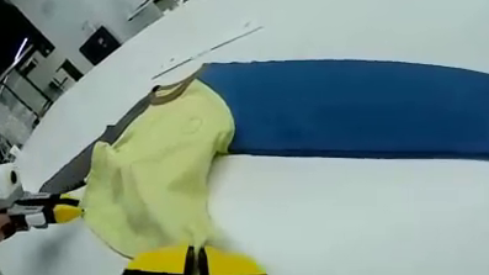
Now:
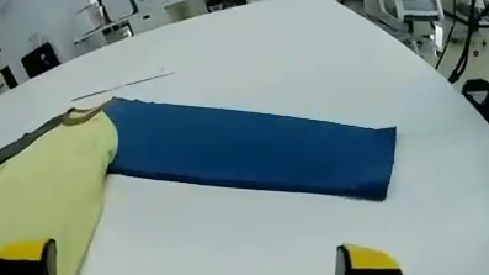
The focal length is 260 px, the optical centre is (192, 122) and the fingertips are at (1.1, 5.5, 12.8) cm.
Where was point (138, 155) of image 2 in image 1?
[255, 128]
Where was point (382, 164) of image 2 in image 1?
out of view
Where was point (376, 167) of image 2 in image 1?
out of view
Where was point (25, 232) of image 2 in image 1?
[148, 235]
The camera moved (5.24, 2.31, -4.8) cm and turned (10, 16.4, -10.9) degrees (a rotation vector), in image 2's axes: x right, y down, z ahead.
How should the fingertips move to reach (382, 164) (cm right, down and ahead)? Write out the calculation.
In image 1: out of view, so can't triangulate
Depth by eye: about 18.2 cm
Right of the camera: about 16.6 cm
Down from the camera: about 3.7 cm
From the fingertips = (right, down, depth) - fingertips = (16.6, 3.7, 18.2) - (1.1, 5.5, 12.8) = (15.5, -1.8, 5.4) cm
Between the fingers? no
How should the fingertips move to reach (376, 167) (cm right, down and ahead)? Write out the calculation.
In image 1: out of view, so can't triangulate
Depth by eye: about 18.3 cm
Right of the camera: about 15.9 cm
Down from the camera: about 3.8 cm
From the fingertips = (right, down, depth) - fingertips = (15.9, 3.8, 18.3) - (1.1, 5.5, 12.8) = (14.8, -1.7, 5.5) cm
Between the fingers? no
